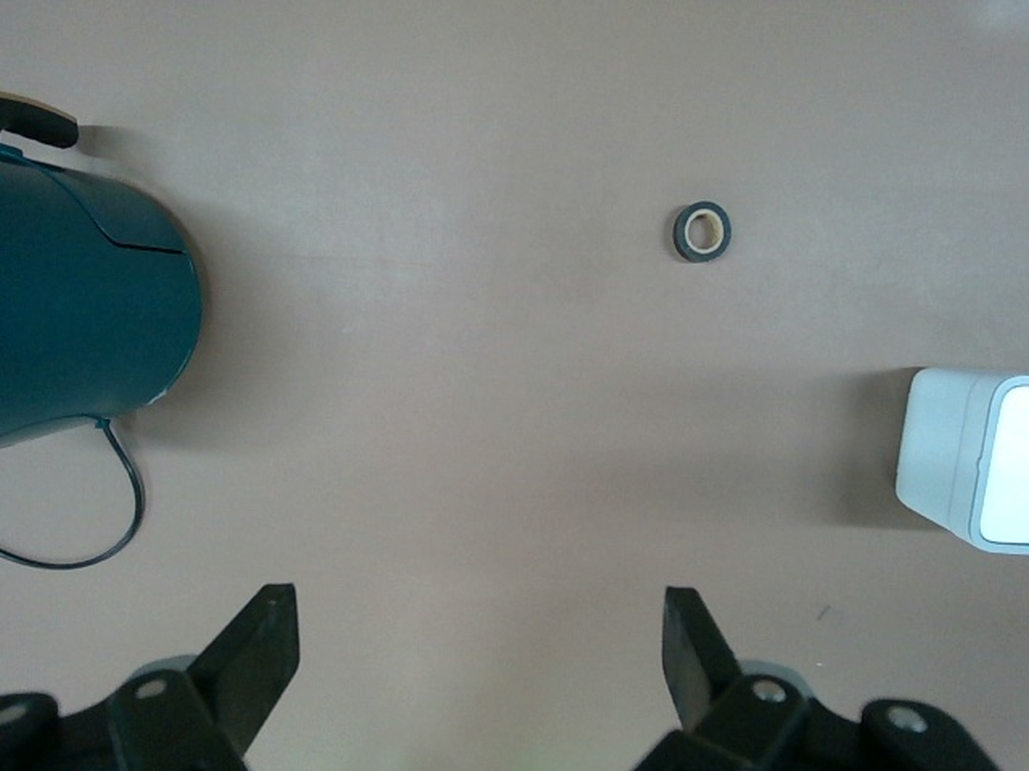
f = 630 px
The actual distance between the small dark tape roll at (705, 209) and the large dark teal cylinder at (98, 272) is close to 20 in.
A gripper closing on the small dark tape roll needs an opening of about 2 in.
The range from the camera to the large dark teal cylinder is 19 in.
